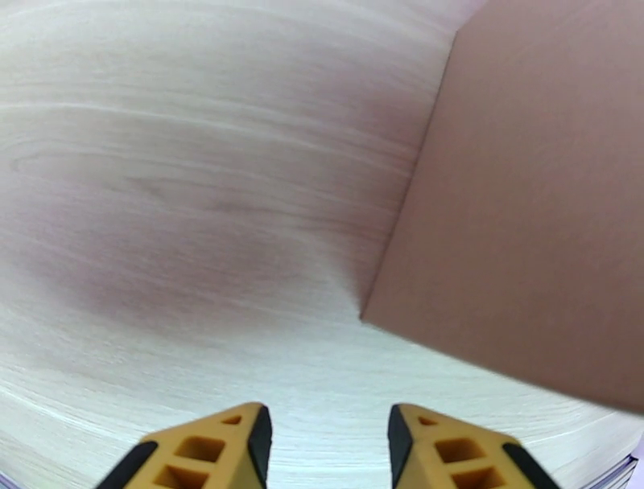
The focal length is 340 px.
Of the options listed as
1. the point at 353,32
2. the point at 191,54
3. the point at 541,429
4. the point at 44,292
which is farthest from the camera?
the point at 541,429

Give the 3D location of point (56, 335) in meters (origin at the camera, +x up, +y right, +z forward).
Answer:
(-0.047, -0.147, 0.132)

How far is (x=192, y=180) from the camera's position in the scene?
15.7cm

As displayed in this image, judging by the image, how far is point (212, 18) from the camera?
16.2cm

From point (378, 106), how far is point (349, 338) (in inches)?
5.17

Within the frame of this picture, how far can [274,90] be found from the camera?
169mm

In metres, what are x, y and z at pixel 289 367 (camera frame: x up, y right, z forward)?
(-0.060, -0.019, 0.163)

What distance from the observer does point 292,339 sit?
0.17 meters

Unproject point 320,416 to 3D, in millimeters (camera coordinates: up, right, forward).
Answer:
(-89, -3, 166)

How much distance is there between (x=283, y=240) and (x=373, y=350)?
74mm

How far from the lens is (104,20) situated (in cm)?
14.2

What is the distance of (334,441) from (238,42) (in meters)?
0.24

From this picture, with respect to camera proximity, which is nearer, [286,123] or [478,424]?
[286,123]

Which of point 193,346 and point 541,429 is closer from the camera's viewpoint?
point 193,346

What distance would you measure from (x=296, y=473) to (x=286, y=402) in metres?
0.05

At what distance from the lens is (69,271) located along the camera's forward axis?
137 millimetres

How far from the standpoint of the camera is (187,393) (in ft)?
0.49

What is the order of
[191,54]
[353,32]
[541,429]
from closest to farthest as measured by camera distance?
[191,54], [353,32], [541,429]

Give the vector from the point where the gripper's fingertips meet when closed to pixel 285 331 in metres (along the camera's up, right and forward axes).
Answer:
(0.008, -0.023, 0.074)

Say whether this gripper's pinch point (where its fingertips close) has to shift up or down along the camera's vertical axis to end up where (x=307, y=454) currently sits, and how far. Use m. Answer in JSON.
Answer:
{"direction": "down", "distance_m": 0.066}

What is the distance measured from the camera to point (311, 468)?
162 millimetres

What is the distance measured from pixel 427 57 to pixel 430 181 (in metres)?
0.11

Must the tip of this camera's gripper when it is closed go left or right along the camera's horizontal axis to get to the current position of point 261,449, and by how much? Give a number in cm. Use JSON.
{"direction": "left", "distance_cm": 2.0}

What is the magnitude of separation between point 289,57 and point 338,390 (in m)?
0.19

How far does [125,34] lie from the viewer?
147 mm

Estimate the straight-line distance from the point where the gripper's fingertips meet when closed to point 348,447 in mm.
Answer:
102

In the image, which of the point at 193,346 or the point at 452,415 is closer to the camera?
the point at 193,346
